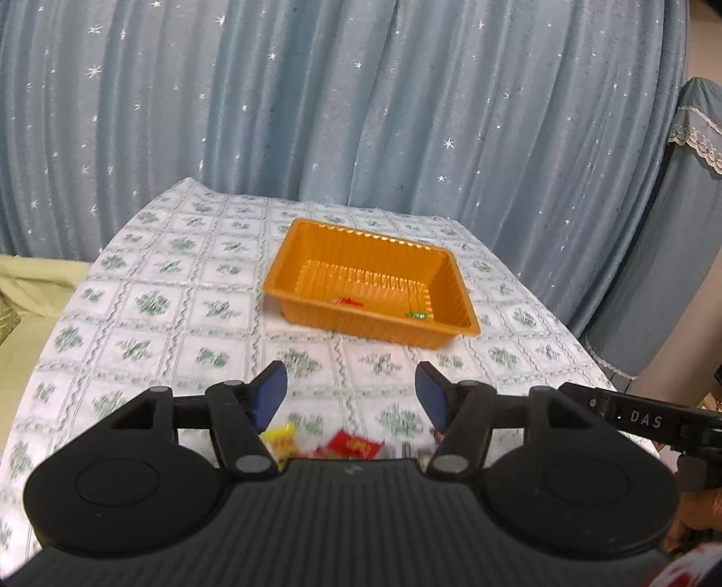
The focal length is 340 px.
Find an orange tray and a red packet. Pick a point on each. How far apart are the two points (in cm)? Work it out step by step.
Orange tray: pixel (321, 263), depth ≈ 57.0 cm
Red packet: pixel (352, 447), depth ≈ 28.5 cm
Difference across the image ≈ 19.2 cm
Depth difference = 57.0 - 28.5 = 28.5 cm
Straight-line distance = √(difference across the image² + depth difference²) = √(19.2² + 28.5²) = 34.4 cm
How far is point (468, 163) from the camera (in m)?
0.868
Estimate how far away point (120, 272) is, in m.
0.431
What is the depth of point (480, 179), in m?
0.972
